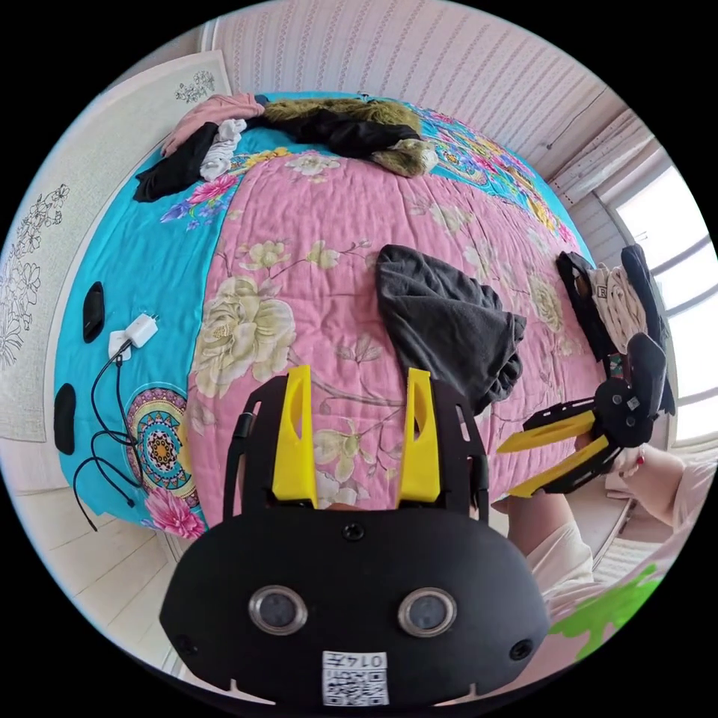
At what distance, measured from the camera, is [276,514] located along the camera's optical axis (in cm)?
4.8

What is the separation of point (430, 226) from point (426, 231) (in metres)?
0.023

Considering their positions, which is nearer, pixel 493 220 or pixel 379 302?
pixel 379 302

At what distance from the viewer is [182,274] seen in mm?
251

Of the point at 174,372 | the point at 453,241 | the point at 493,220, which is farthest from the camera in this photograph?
the point at 493,220

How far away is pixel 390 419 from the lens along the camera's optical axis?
26.0 centimetres

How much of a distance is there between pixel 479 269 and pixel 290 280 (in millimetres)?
361

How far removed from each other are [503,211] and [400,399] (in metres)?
0.683

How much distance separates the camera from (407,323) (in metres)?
0.287

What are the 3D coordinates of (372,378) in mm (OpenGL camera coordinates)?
(14, -16, -266)

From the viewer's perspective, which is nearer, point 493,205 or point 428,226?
point 428,226

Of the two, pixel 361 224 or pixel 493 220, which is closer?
pixel 361 224

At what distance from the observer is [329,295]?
11.43 inches

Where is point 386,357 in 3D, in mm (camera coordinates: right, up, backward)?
(34, 11, -278)

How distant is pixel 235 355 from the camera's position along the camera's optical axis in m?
0.242

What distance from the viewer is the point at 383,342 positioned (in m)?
0.285

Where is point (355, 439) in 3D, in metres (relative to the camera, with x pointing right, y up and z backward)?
(-0.007, -0.090, -0.246)

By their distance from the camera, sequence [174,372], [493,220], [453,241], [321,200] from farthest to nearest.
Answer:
[493,220] > [453,241] > [321,200] > [174,372]

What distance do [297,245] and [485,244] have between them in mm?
417

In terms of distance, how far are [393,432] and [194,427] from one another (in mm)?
256

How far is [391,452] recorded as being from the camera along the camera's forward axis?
0.258 metres

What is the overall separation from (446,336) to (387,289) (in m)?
0.109

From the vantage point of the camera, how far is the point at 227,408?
220mm
